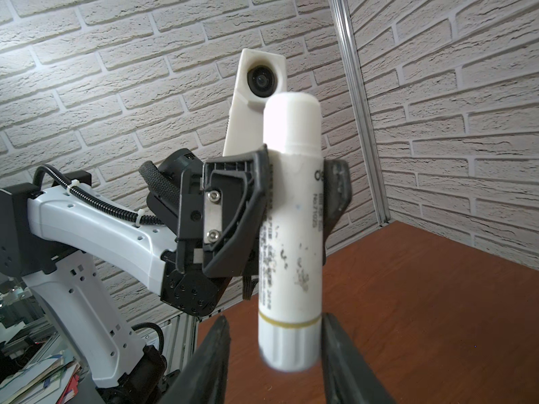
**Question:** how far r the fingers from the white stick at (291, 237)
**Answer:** From the end effector fingertips to the white stick at (291, 237) it is 41 mm.

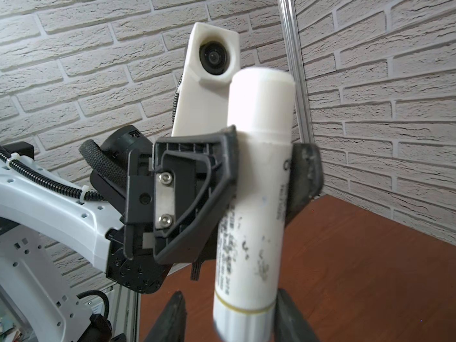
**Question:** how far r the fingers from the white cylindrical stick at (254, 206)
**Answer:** From the end effector fingertips to the white cylindrical stick at (254, 206) it is 49 mm.

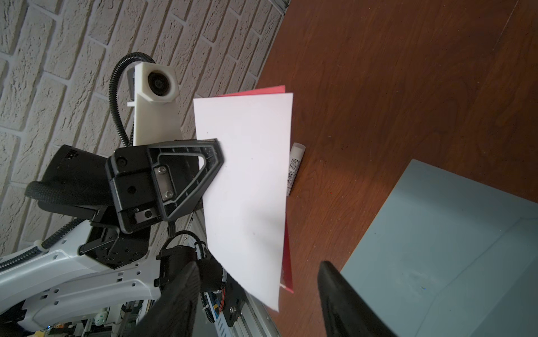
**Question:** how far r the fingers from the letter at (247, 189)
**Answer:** From the end effector fingertips to the letter at (247, 189) it is 47 mm.

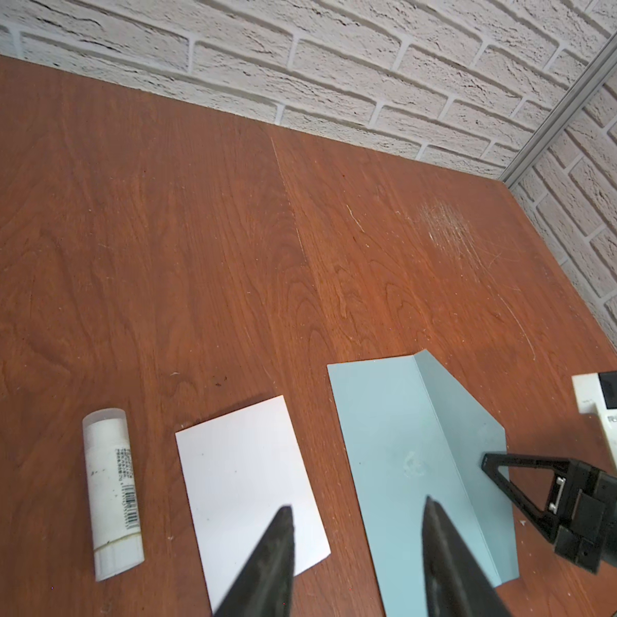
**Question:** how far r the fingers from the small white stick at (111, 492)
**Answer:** From the end effector fingertips to the small white stick at (111, 492) it is 212 mm.

